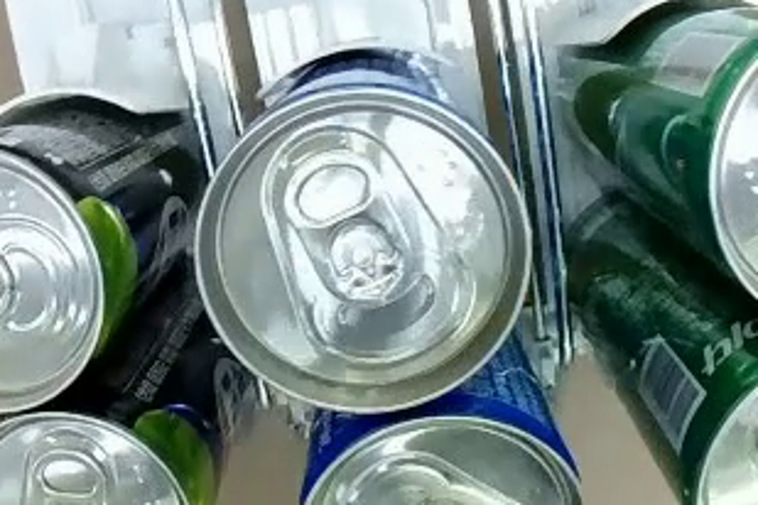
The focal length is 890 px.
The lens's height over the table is 272 mm.
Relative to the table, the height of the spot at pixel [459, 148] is 141 mm.
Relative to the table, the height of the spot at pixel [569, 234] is 16 mm.
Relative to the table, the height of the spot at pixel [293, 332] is 143 mm.
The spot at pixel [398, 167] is 141 mm above the table.
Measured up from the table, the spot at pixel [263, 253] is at 142 mm.
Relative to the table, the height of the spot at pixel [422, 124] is 140 mm.
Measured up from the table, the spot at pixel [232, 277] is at 142 mm.
